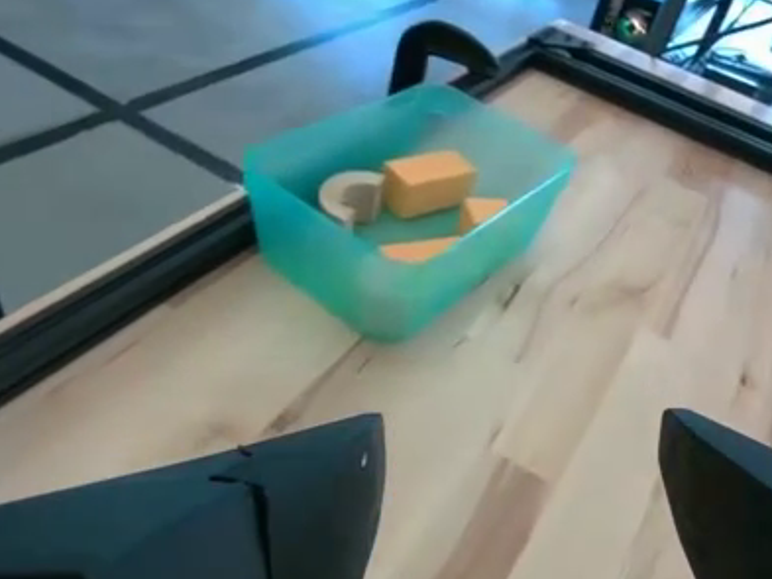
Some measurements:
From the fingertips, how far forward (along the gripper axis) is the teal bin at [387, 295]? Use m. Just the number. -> 0.212
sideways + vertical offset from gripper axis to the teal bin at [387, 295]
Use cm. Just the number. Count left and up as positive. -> (+5.0, -3.8)
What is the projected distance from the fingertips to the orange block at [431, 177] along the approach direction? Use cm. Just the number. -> 34.4
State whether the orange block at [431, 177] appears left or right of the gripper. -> left
